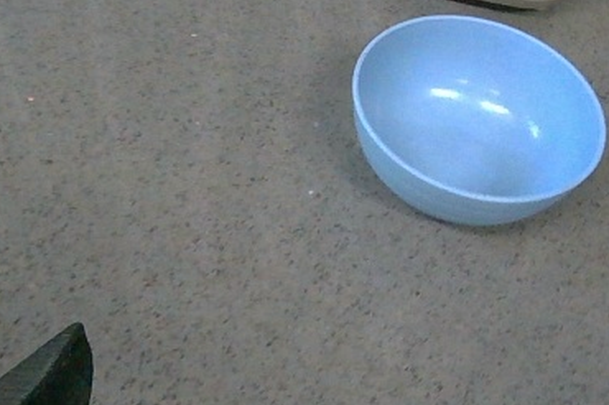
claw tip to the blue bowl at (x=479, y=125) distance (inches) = 12.3
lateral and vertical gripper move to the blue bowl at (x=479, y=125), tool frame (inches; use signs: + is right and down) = (3.9, 3.2)
